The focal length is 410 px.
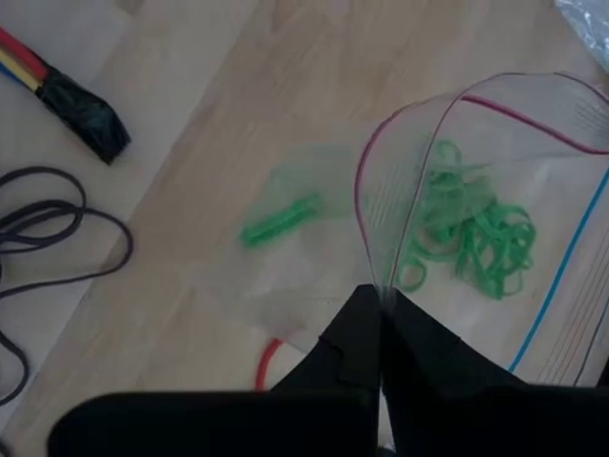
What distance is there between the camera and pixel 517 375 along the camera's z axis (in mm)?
355

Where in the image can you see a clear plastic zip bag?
[534,229]

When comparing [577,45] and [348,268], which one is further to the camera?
[577,45]

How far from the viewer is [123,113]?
201 millimetres

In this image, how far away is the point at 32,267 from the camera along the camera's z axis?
19.4 centimetres

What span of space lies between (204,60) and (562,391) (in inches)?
8.50

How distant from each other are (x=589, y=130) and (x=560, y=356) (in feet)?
0.699

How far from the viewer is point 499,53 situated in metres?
0.292

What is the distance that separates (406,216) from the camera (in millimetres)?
276

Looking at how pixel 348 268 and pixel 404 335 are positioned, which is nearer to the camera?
pixel 404 335

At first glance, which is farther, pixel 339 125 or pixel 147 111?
pixel 339 125

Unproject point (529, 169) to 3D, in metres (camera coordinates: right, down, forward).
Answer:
(0.184, -0.048, 0.324)

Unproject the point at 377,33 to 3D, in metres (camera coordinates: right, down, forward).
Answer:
(0.045, -0.119, 0.249)

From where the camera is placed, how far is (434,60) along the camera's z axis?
269mm

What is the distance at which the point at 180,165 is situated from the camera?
0.214 metres

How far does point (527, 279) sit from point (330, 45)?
253mm

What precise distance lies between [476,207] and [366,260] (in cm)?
10.0

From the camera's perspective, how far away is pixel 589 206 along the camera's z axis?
364mm
